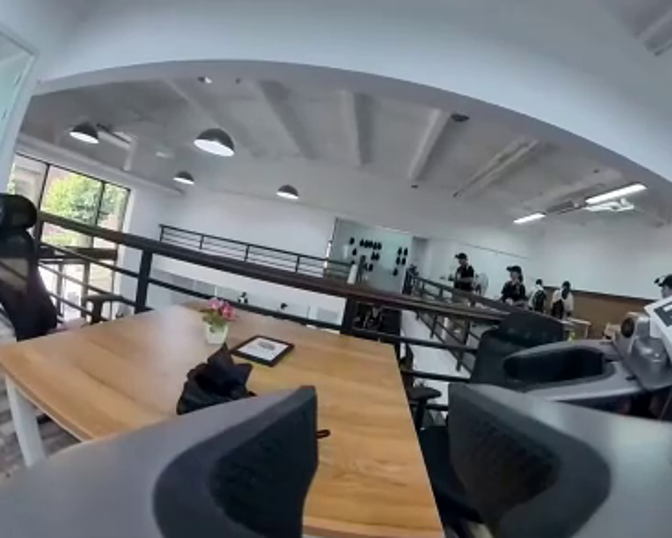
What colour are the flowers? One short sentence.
The flowers are pink.
Find the distance between the spot at x=215, y=381 and the camera. A rough figure will do.
Somewhere near 0.51 m.
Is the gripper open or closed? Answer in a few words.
It is open.
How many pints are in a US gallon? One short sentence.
There are eight pints in a US gallon.
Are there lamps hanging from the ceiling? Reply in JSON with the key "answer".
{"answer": "yes"}
